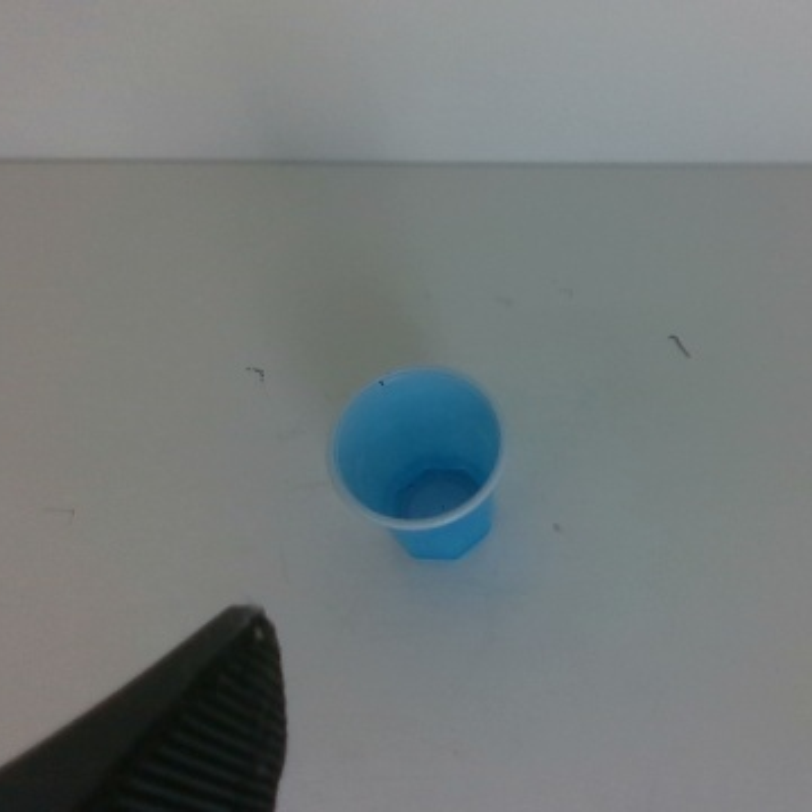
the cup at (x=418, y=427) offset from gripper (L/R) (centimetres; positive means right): -6
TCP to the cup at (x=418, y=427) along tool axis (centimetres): 31
